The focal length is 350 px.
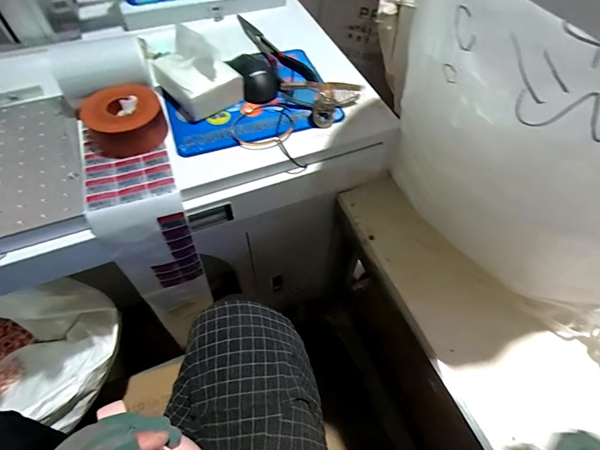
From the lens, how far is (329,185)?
575 millimetres

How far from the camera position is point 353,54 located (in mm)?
1182

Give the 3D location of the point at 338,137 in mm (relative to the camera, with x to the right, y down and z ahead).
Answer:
(60, -135, 532)

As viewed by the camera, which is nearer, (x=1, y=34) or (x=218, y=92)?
(x=218, y=92)

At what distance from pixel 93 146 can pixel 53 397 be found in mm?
414

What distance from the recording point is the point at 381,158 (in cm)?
57.1

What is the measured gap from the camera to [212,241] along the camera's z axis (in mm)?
565

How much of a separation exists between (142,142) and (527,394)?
0.636 meters

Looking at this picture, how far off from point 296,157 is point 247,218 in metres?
0.124

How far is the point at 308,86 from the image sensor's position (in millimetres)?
538

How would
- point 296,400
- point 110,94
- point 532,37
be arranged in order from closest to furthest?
point 532,37, point 296,400, point 110,94

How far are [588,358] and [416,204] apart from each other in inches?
12.23

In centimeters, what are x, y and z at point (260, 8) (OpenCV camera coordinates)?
(-8.4, -45.9, 73.9)

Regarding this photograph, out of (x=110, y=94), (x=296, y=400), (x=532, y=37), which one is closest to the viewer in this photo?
(x=532, y=37)

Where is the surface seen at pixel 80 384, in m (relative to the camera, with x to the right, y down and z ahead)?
(-0.370, 0.269, 0.592)

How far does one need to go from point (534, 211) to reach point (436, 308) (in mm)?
213

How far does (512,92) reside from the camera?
0.910ft

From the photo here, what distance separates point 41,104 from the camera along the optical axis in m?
0.542

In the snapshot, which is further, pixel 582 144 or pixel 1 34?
pixel 1 34

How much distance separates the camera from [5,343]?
0.844 m

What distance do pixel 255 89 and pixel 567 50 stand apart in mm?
429

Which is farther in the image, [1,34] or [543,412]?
[1,34]

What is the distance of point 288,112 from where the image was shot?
54.7 cm
